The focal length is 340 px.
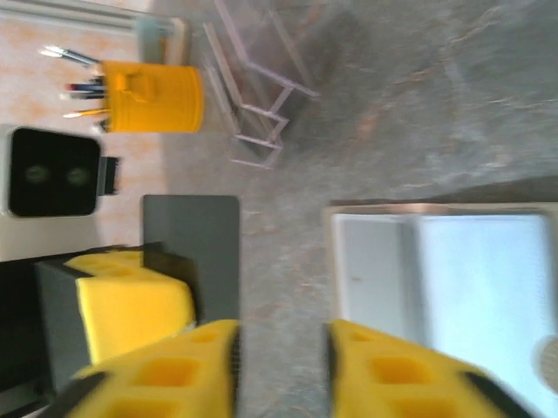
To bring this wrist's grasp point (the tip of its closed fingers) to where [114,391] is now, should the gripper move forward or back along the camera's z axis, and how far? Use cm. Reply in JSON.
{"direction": "back", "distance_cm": 3.6}

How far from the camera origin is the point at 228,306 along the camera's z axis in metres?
0.113

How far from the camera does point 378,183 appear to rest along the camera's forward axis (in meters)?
0.214

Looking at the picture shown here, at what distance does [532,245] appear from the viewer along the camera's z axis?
0.132 meters

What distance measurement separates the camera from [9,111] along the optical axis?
608 millimetres

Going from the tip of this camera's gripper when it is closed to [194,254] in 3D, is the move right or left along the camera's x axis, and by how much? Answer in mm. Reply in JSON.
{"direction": "left", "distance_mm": 32}

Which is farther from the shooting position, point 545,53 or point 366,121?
point 366,121

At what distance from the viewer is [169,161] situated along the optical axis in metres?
0.641

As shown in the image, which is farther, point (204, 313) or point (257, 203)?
point (257, 203)

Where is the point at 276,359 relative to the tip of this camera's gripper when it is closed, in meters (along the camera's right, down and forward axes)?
(-0.006, 0.128, 0.268)

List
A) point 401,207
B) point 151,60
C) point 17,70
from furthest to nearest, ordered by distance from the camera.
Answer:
point 17,70 → point 151,60 → point 401,207

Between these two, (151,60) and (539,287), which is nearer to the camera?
(539,287)

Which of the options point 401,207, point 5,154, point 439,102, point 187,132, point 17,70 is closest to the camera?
point 5,154

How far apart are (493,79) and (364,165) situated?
0.289 feet

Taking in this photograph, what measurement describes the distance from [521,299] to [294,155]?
0.631 ft

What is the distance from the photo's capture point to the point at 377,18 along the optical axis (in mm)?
199

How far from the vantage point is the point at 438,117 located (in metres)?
0.175

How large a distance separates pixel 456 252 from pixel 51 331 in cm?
18.1

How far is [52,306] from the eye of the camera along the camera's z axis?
0.135 meters

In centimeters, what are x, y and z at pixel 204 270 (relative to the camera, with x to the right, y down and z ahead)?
(-2.7, 2.2, 11.9)

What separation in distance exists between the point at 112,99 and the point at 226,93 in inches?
5.34

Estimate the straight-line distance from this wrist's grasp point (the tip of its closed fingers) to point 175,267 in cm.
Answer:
5.5

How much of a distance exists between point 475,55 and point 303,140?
0.140m

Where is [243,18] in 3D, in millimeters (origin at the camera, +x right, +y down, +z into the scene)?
(-38, -185, 334)

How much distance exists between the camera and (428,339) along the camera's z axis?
184mm

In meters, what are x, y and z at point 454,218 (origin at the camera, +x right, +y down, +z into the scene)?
(0.082, 0.006, 0.161)

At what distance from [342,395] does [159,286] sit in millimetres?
74
